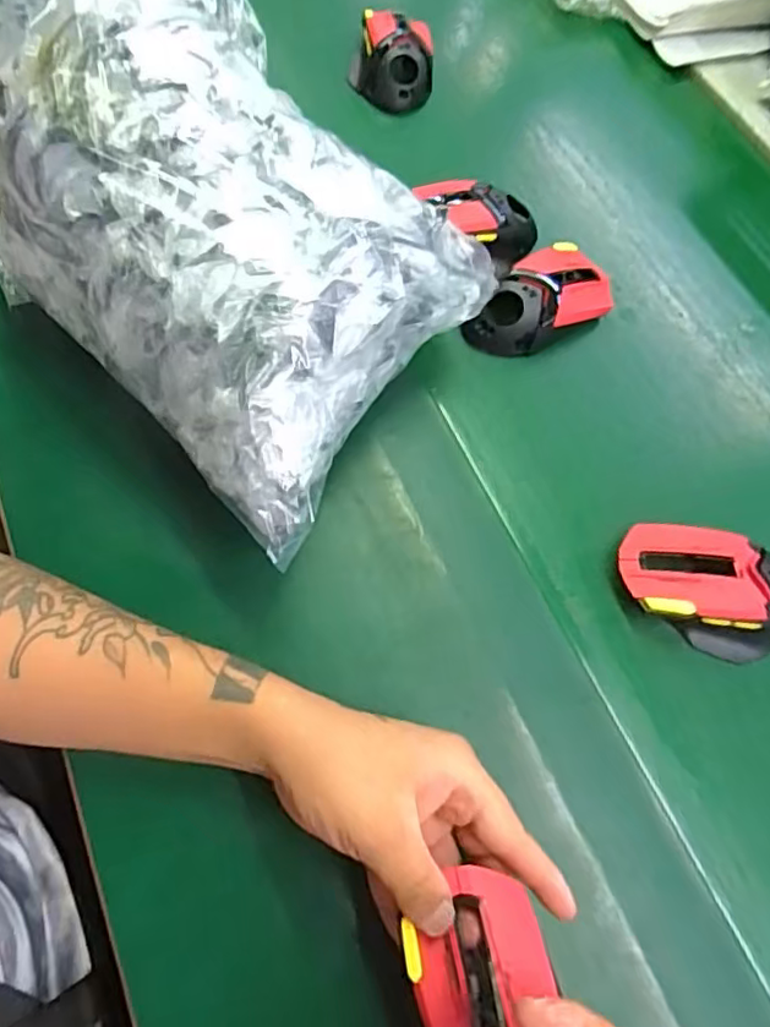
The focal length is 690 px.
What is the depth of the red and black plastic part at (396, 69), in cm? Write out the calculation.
Edge pixels: (390, 10), (390, 115)
True span ≈ 9.6 cm
Apparent span = 115 - 10 = 105 px
Depth = focal length · true span / apparent span = 690 · 9.6 / 105 = 63.1 cm
